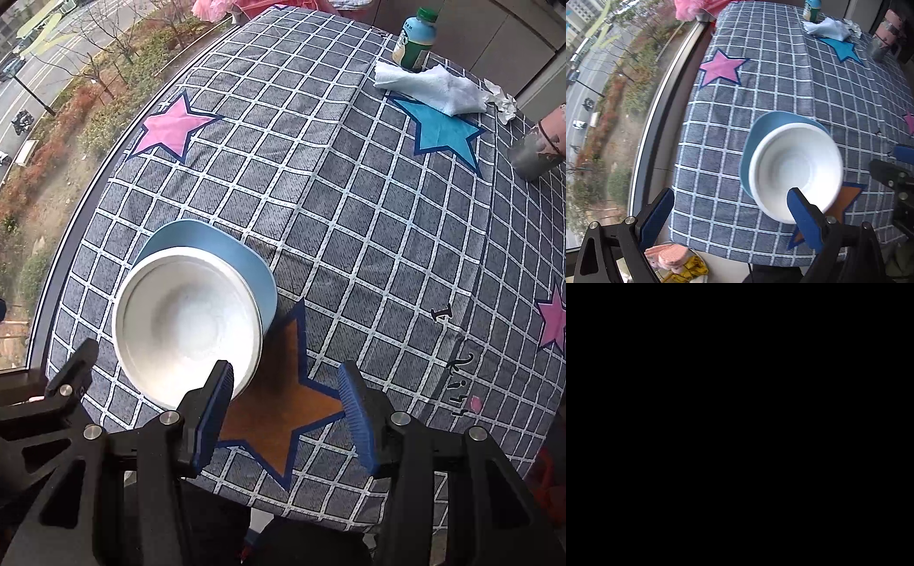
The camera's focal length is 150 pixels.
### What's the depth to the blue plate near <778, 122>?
~22.9 centimeters

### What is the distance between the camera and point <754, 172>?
~17.9 centimeters

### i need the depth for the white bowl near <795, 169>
~22.2 centimeters

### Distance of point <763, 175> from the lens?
~20.0 centimeters

